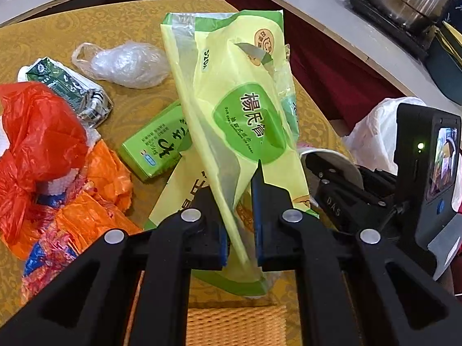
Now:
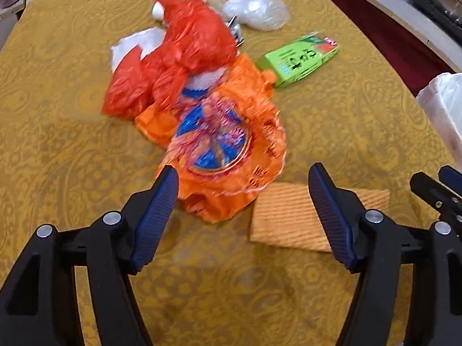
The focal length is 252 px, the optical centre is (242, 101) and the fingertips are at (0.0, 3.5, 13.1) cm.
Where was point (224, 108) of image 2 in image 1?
[62, 245]
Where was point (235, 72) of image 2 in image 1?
[94, 166]
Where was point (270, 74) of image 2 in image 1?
[121, 182]
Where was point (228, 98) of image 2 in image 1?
[64, 232]
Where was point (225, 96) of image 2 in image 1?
[61, 230]
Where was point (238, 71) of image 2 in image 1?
[97, 164]
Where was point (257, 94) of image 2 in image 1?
[102, 216]
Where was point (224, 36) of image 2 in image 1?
[59, 140]
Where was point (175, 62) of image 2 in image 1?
[14, 180]
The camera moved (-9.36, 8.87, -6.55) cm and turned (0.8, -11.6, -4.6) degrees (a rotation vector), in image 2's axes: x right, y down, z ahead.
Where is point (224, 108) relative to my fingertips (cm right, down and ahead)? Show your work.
Same point in image 1: (62, 245)
Lens distortion: too large to triangulate
Depth: about 21.1 cm
Right of the camera = (x - centre x) * depth / focal length = (224 - 242) * 21.1 / 252 = -1.5 cm
Down from the camera = (y - centre y) * depth / focal length = (108 - 101) * 21.1 / 252 = 0.6 cm
Offset = (right, down, depth) - fingertips = (-1.5, 0.6, 21.1) - (0.0, 3.5, 13.1) = (-1.5, -2.9, 8.0) cm
Between the fingers? no
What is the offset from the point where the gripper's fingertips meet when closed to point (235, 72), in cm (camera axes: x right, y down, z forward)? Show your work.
Same point in image 1: (94, 166)
Lens distortion: too large to triangulate
Depth: about 29.3 cm
Right of the camera = (x - centre x) * depth / focal length = (235 - 242) * 29.3 / 252 = -0.8 cm
Down from the camera = (y - centre y) * depth / focal length = (72 - 101) * 29.3 / 252 = -3.4 cm
Offset = (right, down, depth) - fingertips = (-0.8, -3.4, 29.3) - (0.0, 3.5, 13.1) = (-0.8, -6.9, 16.2) cm
Between the fingers? no
